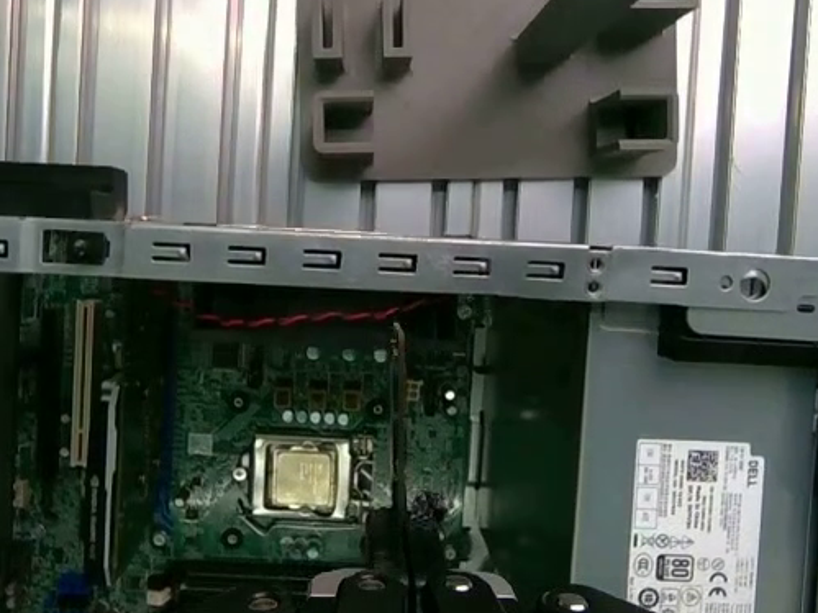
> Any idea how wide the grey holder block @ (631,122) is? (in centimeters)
To fit around the grey holder block @ (631,122), the fingers should spread 4.3 centimeters.
